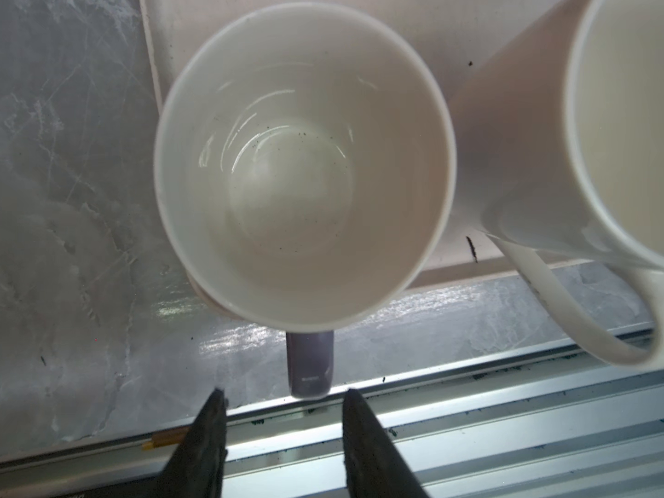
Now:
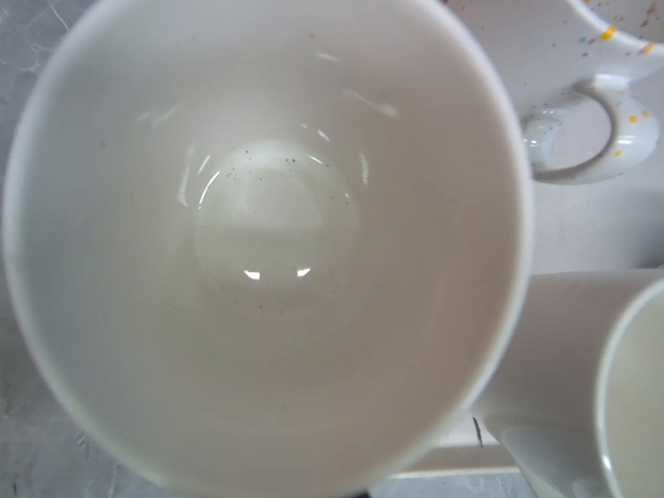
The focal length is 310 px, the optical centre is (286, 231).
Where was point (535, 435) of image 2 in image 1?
[510, 181]
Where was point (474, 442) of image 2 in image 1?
[469, 259]
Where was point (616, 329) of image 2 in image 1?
[594, 0]
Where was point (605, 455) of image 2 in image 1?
[574, 144]
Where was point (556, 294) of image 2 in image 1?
[535, 26]
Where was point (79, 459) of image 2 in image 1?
[93, 328]
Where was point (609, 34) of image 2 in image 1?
out of view
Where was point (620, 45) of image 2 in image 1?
out of view
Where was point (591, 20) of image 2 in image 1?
out of view
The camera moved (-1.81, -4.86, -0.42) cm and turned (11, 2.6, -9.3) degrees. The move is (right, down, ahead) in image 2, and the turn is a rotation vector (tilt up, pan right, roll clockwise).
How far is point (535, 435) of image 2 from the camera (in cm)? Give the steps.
Match in image 1: (510, 181)
Lens distortion: small, but non-square pixels can throw off triangulation
Depth ≈ 10.4 cm
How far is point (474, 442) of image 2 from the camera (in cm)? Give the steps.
Match in image 1: (469, 259)
Lens distortion: small, but non-square pixels can throw off triangulation
Depth ≈ 17.9 cm
